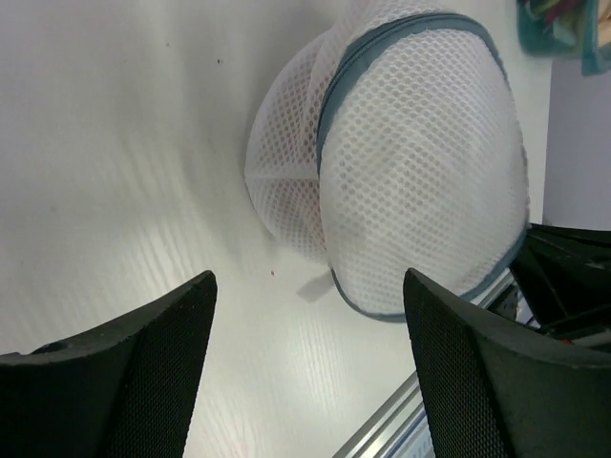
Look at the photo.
- What distance is the point at (x=24, y=62) from the camera at, in m? A rough figure will do.
- Around 0.15 m.
- Estimate the depth separation of the point at (x=16, y=86) relative to the point at (x=86, y=339). Measure in m. A rough figure will do.
- About 0.07 m.
- If I'm looking through this camera, how far away is the point at (x=87, y=405), in m? A rough figure will do.
- It's about 0.06 m away.
- Give me the direct distance from the point at (x=576, y=373) to the point at (x=87, y=405). Measure in m. A rough figure will do.
- About 0.08 m, straight-line.
- How far into the scene is the point at (x=576, y=373), counting from the camera, in m? A rough figure will do.
- It's roughly 0.05 m from the lens.
- please estimate depth for the point at (x=543, y=208)
Measure in m. A rough figure will do.
- I'd say 0.71 m.
